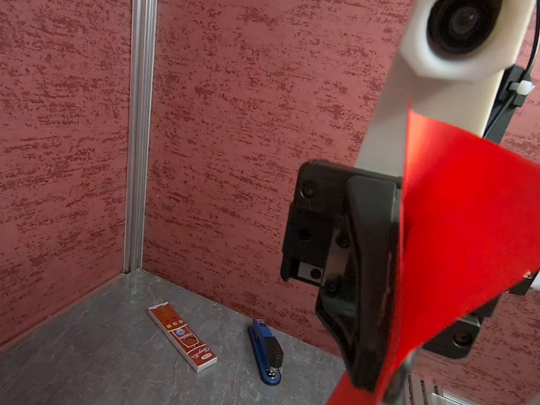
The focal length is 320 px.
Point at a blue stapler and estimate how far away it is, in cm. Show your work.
Position in the image: (266, 350)
Edges: (259, 319), (276, 385)
Span in pixels = √((276 - 259)² + (385 - 319)²) = 68 px
Physical span ≈ 14.1 cm
Depth = focal length × physical span / span in pixels = 320 × 14.1 / 68 = 66.4 cm
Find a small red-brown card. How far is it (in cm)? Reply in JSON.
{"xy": [194, 349], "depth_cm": 64.8}
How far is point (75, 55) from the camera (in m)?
0.552
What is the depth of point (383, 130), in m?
0.145
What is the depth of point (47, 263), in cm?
63.3
